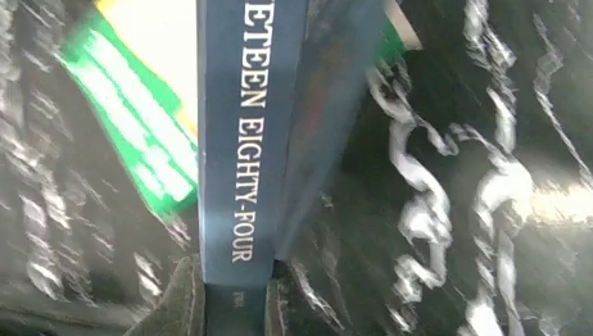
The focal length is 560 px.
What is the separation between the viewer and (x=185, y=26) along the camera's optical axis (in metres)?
0.322

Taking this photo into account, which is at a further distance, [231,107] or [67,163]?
[67,163]

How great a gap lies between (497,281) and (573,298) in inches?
1.34

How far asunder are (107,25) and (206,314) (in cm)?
29.7

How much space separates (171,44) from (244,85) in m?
0.255

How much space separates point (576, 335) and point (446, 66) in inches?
5.69

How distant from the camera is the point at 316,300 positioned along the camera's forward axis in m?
0.345

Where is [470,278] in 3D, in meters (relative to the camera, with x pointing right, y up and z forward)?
(0.090, -0.058, 0.295)

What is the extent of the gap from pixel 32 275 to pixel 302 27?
49.7 centimetres

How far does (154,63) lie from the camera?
0.340m

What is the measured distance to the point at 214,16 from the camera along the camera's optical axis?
0.083 m

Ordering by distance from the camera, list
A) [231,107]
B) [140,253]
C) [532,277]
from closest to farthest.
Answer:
1. [231,107]
2. [532,277]
3. [140,253]

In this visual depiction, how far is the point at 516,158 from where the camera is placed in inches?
10.77

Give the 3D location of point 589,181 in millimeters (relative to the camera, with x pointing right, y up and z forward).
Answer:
(130, -6, 260)

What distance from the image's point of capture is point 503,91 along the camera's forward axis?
0.889 feet

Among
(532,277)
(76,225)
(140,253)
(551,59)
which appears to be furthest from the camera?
(76,225)

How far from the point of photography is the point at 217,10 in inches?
3.27

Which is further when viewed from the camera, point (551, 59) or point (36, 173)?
point (36, 173)

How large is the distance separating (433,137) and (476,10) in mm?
63

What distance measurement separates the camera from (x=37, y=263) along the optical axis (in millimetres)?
493

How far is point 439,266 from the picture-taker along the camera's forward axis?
0.302 meters

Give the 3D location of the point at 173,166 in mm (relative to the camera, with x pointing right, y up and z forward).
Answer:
(-78, 1, 349)

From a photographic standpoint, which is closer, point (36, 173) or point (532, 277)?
point (532, 277)
